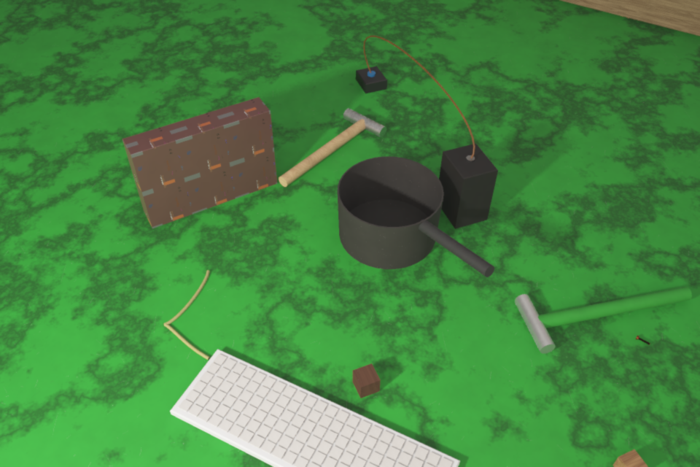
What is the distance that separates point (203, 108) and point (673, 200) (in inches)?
42.94

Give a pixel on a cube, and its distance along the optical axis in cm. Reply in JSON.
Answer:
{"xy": [366, 380], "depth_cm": 105.4}

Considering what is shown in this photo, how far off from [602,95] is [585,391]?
881 mm

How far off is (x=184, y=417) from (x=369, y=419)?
0.287m

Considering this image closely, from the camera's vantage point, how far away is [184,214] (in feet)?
4.425

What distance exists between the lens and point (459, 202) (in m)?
1.282

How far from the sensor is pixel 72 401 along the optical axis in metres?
1.062

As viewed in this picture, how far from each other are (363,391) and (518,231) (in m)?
0.493

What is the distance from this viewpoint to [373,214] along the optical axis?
1.360m

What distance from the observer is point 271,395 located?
1.054 metres

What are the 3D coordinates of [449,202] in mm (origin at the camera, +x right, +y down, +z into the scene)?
(199, -62, 1327)

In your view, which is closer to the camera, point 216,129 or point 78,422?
point 78,422

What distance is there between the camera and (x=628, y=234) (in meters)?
1.330

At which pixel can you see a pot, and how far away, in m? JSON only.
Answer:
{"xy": [394, 205], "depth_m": 1.378}

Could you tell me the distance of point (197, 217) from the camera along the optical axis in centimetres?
135.6

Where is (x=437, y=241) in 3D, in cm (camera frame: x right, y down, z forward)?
(15.2, 1.3, 115.9)

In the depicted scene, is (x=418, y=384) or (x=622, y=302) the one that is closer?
(x=418, y=384)

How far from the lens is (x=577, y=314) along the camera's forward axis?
1.161 m

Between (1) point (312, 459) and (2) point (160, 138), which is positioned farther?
(2) point (160, 138)
